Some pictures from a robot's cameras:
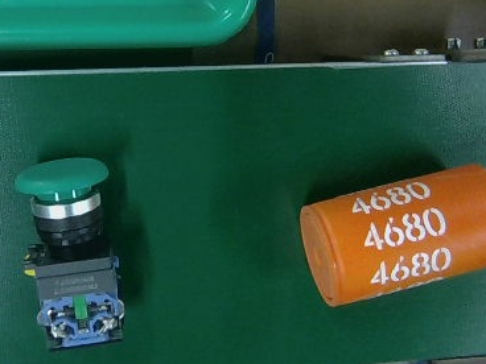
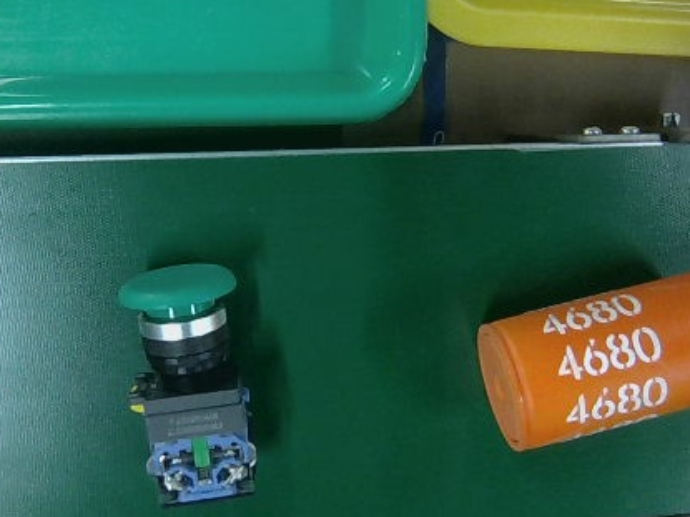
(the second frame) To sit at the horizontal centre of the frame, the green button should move right.
